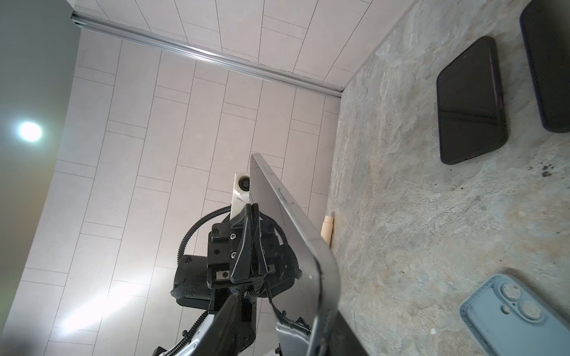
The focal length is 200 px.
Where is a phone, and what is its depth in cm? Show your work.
Location: (472, 121)
Endpoints: (462, 52), (475, 156)
Span in the image = sqrt((475 - 462)^2 + (156 - 52)^2) = 105 px
Actual span: about 15.0 cm
Distance = focal length * actual span / span in the image = 200 * 15.0 / 105 = 28.6 cm
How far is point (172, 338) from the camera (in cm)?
66.6
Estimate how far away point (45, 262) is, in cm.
63.1
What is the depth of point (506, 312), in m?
0.204
